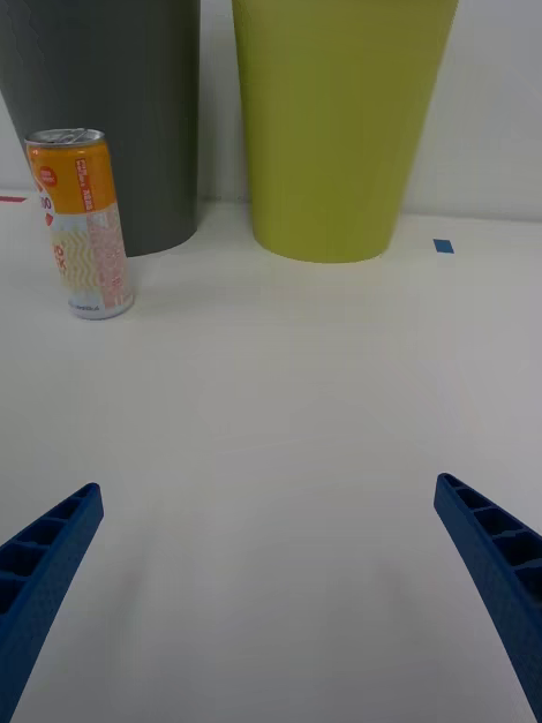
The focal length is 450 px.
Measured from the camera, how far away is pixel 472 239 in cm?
53.3

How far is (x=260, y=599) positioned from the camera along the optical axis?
19.4cm

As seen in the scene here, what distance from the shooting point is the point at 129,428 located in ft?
0.895

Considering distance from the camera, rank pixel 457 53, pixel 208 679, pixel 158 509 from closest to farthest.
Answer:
1. pixel 208 679
2. pixel 158 509
3. pixel 457 53

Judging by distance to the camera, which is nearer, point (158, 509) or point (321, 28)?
point (158, 509)

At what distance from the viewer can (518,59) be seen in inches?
19.41

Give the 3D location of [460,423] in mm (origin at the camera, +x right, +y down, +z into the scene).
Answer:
(119, 39, 284)

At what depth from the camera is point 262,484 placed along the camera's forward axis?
242mm

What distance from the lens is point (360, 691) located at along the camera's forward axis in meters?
0.168

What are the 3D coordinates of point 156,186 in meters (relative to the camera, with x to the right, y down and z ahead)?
(-0.112, -0.171, 0.439)

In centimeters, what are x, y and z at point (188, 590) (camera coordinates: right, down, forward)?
(-3.6, 10.0, 19.6)

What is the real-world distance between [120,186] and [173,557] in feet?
1.135

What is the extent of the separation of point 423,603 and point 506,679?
37 mm

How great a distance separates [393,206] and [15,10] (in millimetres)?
354

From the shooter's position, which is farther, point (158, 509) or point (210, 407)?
point (210, 407)

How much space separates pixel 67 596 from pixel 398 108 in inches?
16.56

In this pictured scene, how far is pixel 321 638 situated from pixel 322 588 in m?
0.021

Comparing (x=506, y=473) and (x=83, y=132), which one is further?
(x=83, y=132)

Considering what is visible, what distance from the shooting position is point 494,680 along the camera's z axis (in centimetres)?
17.2

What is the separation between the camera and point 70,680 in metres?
0.168

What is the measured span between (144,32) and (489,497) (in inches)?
16.42

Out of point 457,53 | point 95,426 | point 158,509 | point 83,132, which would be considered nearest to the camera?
point 158,509

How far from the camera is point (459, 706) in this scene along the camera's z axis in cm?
16.5
